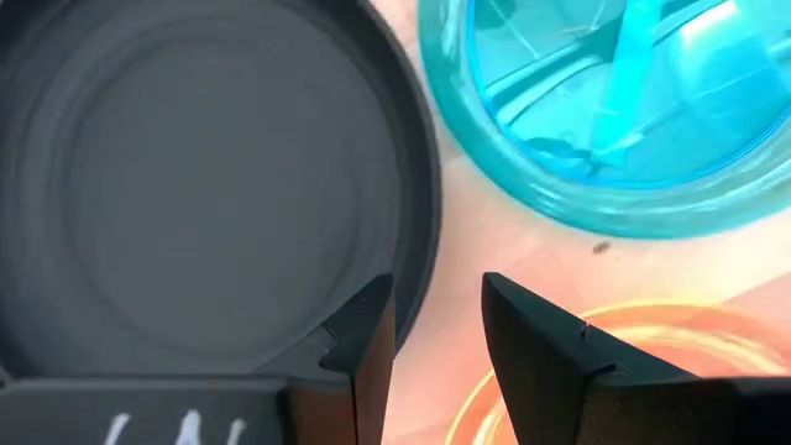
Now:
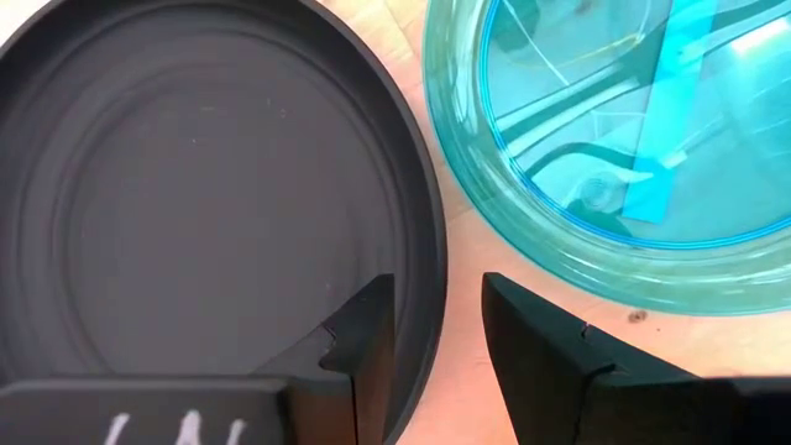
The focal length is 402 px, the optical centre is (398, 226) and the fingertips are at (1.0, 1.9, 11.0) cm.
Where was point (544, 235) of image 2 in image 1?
[525, 176]
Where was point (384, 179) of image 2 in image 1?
[383, 128]
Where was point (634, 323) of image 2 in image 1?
[598, 254]
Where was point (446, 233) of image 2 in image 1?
[441, 177]
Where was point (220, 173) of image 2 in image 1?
[223, 125]
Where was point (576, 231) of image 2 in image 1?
[552, 173]
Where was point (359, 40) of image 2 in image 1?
out of view
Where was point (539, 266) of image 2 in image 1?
[520, 203]
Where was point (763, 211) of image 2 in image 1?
[706, 155]
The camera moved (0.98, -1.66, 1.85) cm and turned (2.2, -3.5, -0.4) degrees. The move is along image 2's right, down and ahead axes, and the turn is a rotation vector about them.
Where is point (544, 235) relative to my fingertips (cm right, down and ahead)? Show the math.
Same point in image 1: (525, 176)
Lens distortion: small
With the camera's turn undone = (525, 176) rotated by (-2.2, 3.5, 0.4) degrees = (552, 192)
Disparity in y = 192 - 235 = -43 px
Pixels from centre = 192 - 226 = -34 px
Depth = (focal length * move down - pixels from centre * move ahead) / disparity = (402 * (-1.66) - (-34) * 1.85) / (-43) = (-667.32 - (-62.9)) / (-43) = -604.42 / (-43) = 14.1 cm
Right of the camera = (x - centre x) * depth / focal length = (544 - 398) * 14.1 / 402 = 5.1 cm
Down from the camera = (y - centre y) * depth / focal length = (235 - 226) * 14.1 / 402 = 0.3 cm
From the fingertips = (right, down, depth) - fingertips = (5.1, 0.3, 14.1) - (1.0, 1.9, 11.0) = (4.1, -1.6, 3.1) cm
Between the fingers? no
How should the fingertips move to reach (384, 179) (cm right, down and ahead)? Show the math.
Same point in image 1: (383, 128)
Lens distortion: small
With the camera's turn undone = (383, 128) rotated by (-2.2, 3.5, 0.4) degrees = (408, 144)
Disparity in y = 144 - 179 = -35 px
Pixels from centre = 144 - 226 = -82 px
Depth = (focal length * move down - pixels from centre * move ahead) / disparity = (402 * (-1.66) - (-82) * 1.85) / (-35) = (-667.32 - (-151.7)) / (-35) = -515.62 / (-35) = 14.7 cm
Right of the camera = (x - centre x) * depth / focal length = (384 - 398) * 14.7 / 402 = -0.5 cm
Down from the camera = (y - centre y) * depth / focal length = (179 - 226) * 14.7 / 402 = -1.7 cm
From the fingertips = (right, down, depth) - fingertips = (-0.5, -1.7, 14.7) - (1.0, 1.9, 11.0) = (-1.5, -3.6, 3.7) cm
Between the fingers? no
